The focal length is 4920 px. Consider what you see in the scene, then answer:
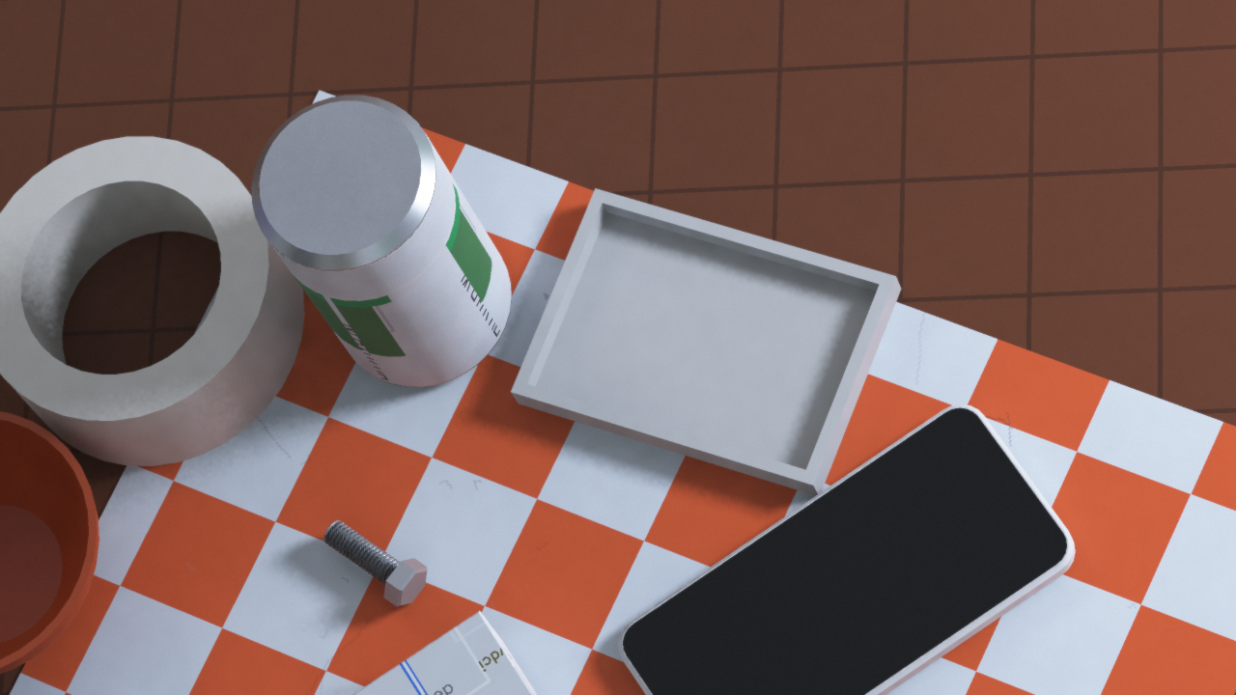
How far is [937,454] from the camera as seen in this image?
5.695 feet

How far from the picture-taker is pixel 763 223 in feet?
5.881

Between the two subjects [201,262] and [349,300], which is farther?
[201,262]

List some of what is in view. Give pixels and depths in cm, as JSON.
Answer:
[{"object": "bolt", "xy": [379, 564], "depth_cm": 176.2}, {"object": "tray", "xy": [707, 341], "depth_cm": 177.6}]

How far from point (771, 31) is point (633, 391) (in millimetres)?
149

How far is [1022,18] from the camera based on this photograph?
5.907 feet

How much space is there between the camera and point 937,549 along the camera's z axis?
172.3 cm

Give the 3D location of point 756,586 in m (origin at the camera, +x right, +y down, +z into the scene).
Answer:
(0.049, 0.084, 1.732)

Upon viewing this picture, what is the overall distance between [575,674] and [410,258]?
0.536 ft

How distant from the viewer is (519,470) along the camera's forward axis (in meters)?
1.776

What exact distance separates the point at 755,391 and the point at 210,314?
0.651 feet

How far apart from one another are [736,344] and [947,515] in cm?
10.6

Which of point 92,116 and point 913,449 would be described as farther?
point 92,116

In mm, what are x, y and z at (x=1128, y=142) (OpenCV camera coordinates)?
(184, -74, 1774)

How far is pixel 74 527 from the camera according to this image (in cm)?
179.2

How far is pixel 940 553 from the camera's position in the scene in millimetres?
1722

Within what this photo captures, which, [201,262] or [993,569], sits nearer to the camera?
[993,569]

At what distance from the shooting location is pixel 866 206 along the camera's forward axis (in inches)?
70.33
